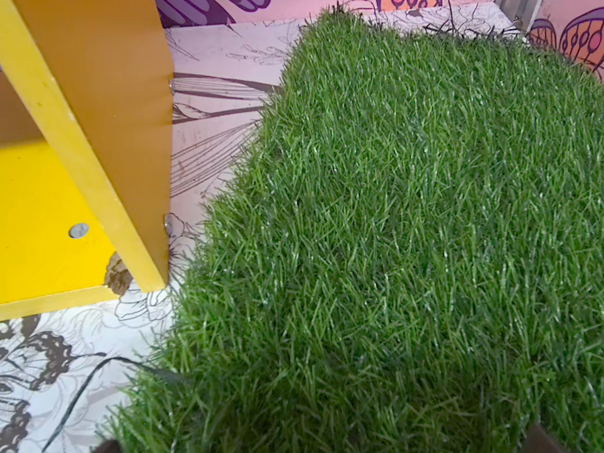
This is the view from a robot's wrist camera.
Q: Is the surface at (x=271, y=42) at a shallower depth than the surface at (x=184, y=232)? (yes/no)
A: no
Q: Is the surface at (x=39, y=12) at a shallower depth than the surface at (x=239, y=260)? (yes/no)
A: yes
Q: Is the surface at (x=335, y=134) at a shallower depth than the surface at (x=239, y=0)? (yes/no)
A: yes
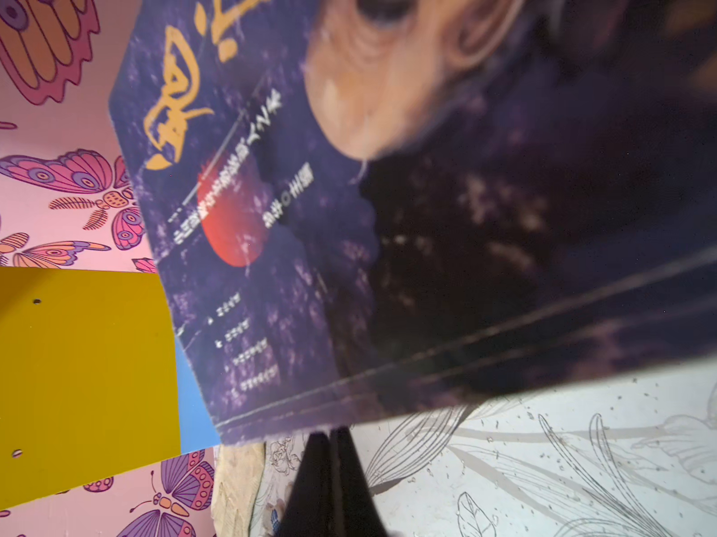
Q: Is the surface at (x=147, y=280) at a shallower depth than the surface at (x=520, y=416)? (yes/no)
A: no
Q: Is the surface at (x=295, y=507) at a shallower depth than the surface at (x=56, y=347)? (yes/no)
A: yes
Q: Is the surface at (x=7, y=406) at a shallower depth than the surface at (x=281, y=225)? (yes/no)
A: no
